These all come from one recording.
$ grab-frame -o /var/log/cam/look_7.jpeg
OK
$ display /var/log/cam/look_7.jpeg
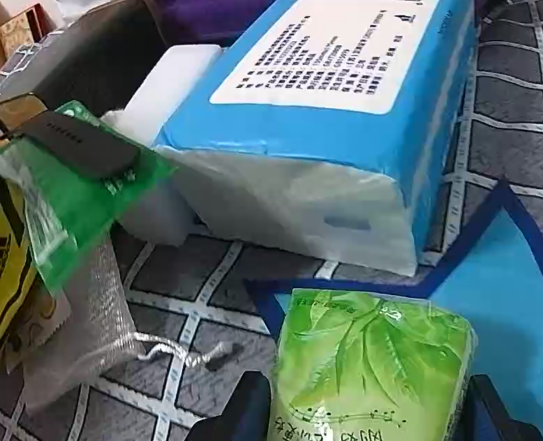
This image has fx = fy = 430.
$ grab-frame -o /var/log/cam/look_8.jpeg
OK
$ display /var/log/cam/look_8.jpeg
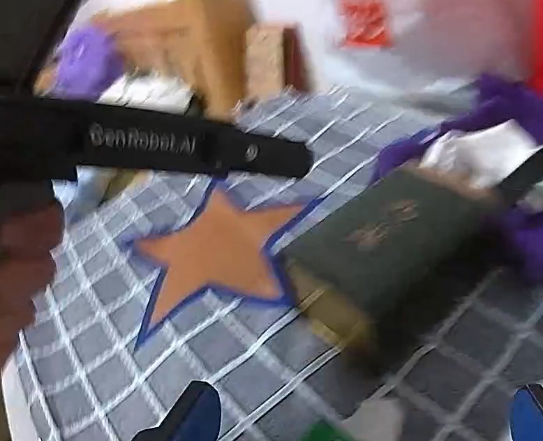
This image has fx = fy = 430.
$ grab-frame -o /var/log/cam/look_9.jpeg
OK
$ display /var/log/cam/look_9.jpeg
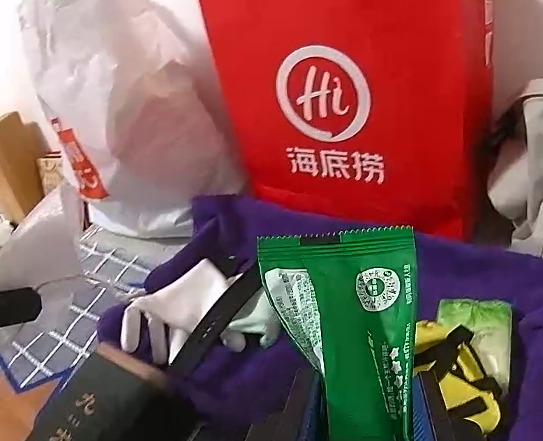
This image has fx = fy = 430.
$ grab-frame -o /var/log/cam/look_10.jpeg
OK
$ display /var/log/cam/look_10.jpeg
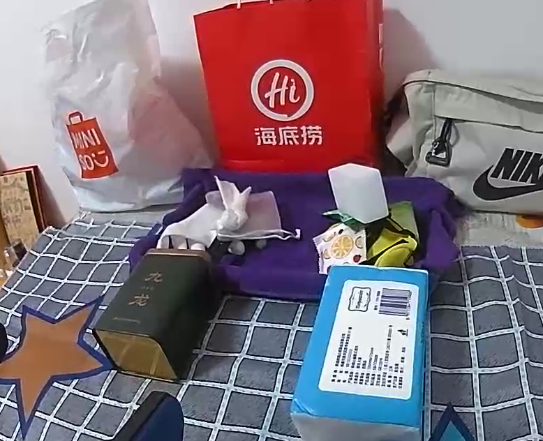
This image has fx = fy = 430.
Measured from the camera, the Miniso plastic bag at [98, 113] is 54 cm away.
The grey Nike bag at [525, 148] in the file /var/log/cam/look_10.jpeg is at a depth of 46 cm.
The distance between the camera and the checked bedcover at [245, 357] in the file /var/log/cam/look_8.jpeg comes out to 27 cm.
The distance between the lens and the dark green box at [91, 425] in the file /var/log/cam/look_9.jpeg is 24 cm.
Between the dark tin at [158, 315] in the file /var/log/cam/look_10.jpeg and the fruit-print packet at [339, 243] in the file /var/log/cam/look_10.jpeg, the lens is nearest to the dark tin.
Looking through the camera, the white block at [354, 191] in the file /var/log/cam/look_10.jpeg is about 43 cm away.
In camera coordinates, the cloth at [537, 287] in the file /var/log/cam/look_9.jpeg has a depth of 27 cm.
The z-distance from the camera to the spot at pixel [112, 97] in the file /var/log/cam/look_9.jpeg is 38 cm.
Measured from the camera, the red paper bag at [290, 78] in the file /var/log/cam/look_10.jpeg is 54 cm away.
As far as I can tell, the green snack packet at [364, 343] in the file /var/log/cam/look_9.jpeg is 11 cm from the camera.
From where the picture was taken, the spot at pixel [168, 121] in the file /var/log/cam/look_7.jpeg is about 15 cm away.
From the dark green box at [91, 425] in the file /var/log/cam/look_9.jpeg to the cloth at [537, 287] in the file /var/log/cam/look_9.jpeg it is 33 cm.
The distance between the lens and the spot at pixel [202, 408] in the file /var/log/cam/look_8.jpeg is 10 cm.
